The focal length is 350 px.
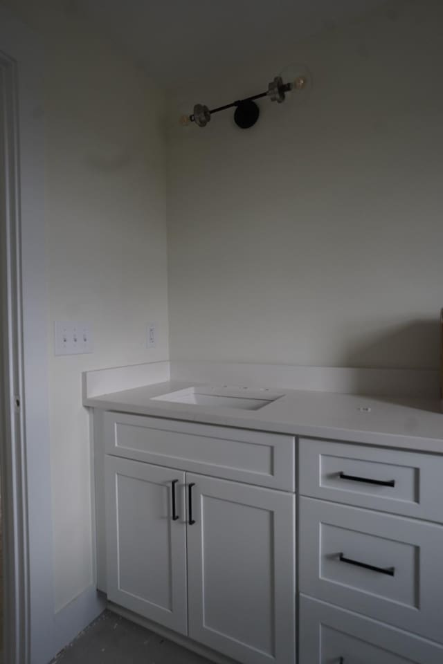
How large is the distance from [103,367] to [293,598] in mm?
1060

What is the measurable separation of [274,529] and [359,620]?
0.30 metres

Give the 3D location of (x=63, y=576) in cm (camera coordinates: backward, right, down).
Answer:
(-131, -59, 91)

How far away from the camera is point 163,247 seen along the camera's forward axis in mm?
1913

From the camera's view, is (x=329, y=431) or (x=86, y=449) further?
(x=86, y=449)

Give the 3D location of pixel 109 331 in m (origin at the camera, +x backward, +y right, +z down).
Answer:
(-1.54, -0.49, 0.00)

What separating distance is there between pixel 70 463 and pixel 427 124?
1873 millimetres

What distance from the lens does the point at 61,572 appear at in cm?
131

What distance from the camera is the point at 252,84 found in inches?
66.2

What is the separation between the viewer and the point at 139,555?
4.31 ft

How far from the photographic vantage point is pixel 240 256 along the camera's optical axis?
1731mm

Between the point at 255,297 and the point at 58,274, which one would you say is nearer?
the point at 58,274

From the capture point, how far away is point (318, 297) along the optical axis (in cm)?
155

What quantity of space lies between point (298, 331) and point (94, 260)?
0.93 meters

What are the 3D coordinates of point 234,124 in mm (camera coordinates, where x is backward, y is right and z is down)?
(-1724, 66, -1010)

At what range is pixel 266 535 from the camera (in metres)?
1.07

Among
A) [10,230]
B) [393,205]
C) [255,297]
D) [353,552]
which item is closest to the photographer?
[353,552]

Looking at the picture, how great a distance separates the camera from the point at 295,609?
1.03m

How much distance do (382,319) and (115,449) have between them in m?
1.18

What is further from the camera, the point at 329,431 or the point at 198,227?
the point at 198,227

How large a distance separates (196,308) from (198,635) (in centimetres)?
133

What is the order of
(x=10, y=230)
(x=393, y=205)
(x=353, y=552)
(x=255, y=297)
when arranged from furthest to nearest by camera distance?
(x=255, y=297) > (x=393, y=205) > (x=10, y=230) > (x=353, y=552)

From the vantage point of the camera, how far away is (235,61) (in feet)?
5.52
